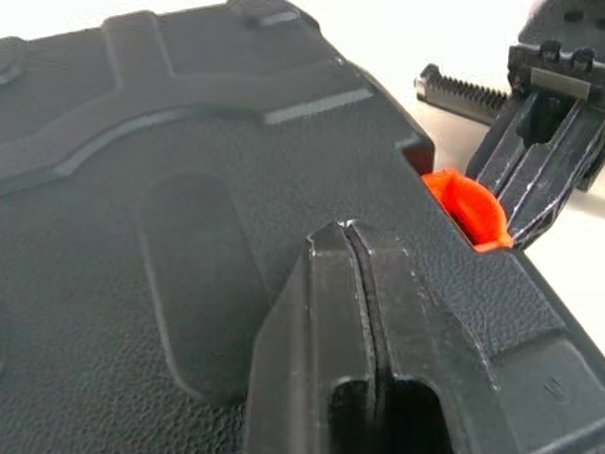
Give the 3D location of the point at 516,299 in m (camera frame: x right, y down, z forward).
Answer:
(0.043, 0.014, 0.098)

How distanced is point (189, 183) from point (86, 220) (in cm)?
2.5

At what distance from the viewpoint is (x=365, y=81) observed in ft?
0.462

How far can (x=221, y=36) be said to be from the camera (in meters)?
0.162

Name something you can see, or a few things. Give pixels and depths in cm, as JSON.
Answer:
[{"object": "latch", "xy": [465, 204], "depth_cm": 12.0}]

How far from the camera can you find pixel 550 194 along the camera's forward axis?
144 mm

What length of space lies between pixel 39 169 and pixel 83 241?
0.027m

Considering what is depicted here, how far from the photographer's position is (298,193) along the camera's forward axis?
115mm

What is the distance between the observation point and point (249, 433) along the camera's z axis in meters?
0.053

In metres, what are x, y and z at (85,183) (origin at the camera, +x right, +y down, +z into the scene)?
(-0.053, -0.011, 0.119)

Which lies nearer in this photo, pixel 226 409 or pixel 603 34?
pixel 226 409

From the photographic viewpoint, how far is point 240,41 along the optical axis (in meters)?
0.159

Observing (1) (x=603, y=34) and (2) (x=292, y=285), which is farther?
(1) (x=603, y=34)

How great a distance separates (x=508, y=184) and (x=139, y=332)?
11.4cm

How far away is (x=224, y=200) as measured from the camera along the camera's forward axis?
0.373ft

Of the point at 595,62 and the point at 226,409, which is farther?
the point at 595,62

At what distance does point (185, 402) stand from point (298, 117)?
79mm

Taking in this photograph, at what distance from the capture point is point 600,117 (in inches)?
5.69
